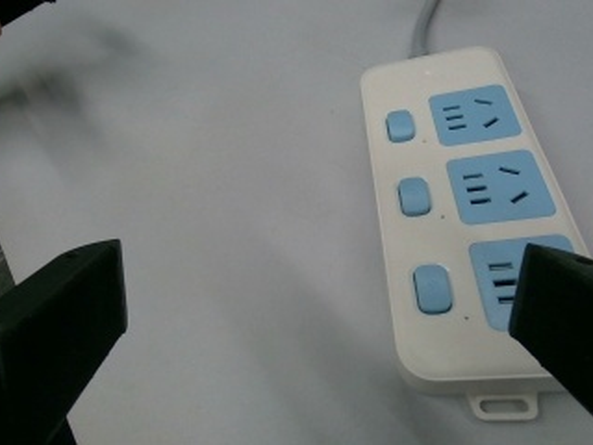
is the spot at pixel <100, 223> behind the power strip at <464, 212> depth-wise yes
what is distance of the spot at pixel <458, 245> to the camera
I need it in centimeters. approx. 15.8 centimeters
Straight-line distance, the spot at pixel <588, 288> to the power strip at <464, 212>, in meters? approx. 0.093 meters
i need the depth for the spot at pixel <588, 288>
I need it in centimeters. approx. 7.5 centimeters
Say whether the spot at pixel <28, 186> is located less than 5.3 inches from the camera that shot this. no
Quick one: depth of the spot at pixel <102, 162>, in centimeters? approx. 28.3 centimeters
